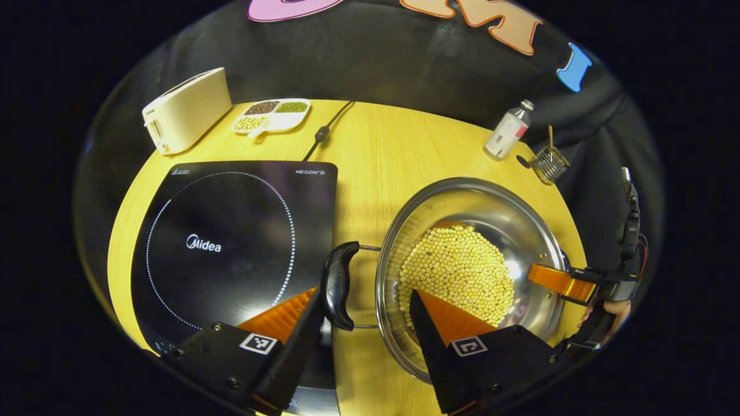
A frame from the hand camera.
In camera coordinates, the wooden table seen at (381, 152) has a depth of 336mm.
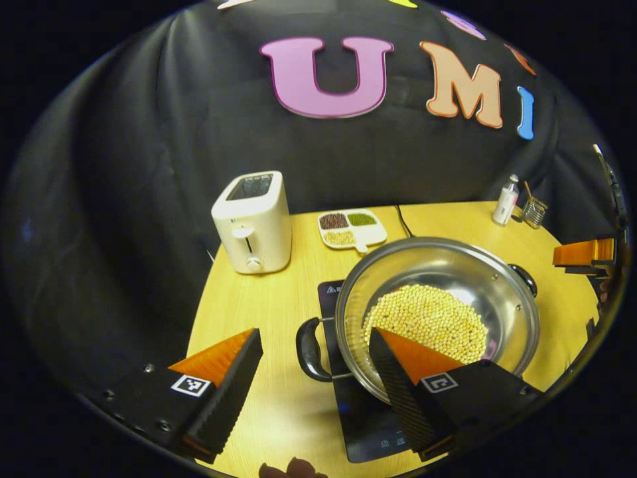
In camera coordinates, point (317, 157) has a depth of 486mm.
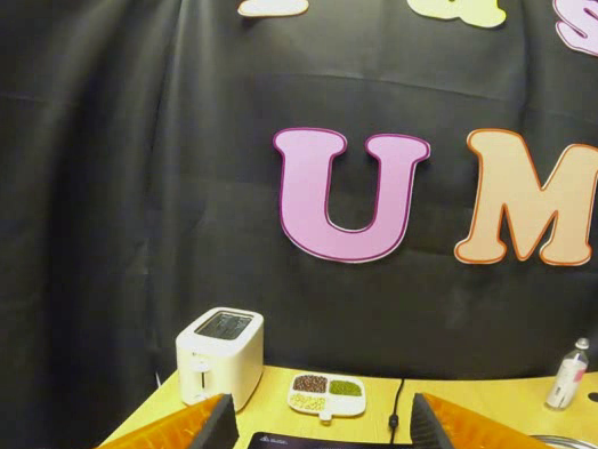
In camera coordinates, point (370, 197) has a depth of 698mm.
